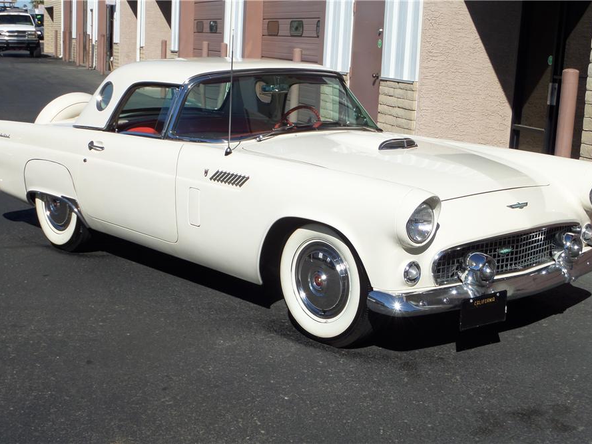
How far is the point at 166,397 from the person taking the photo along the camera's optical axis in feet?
11.7

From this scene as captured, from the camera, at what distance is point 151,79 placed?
5322 mm

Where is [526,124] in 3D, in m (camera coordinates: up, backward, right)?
(1.13, -9.20, 2.68)

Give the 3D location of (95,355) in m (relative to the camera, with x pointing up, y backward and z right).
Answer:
(-0.67, -4.03, -1.01)

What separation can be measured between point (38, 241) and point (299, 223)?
9.81ft

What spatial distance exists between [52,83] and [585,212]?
2136 cm

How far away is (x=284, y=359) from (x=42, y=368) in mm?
1170

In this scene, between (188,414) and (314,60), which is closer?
(188,414)

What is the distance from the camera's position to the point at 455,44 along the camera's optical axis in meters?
9.30

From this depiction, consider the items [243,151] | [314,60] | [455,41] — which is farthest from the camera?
[314,60]

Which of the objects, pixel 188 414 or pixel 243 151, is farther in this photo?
pixel 243 151

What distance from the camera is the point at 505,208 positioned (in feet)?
13.3

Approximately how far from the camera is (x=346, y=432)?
3251 millimetres

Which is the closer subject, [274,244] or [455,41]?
[274,244]

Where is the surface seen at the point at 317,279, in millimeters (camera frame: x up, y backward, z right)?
(-303, -4163, 112)

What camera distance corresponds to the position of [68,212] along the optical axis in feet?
19.2

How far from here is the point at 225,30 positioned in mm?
16042

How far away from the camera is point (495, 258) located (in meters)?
4.05

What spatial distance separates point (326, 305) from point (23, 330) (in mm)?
1669

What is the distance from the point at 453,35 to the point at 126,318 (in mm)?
6084

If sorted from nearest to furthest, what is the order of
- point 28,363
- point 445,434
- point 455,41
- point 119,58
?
point 445,434 → point 28,363 → point 455,41 → point 119,58

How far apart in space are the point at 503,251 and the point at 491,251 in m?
0.08

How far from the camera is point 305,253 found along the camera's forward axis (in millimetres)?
4207
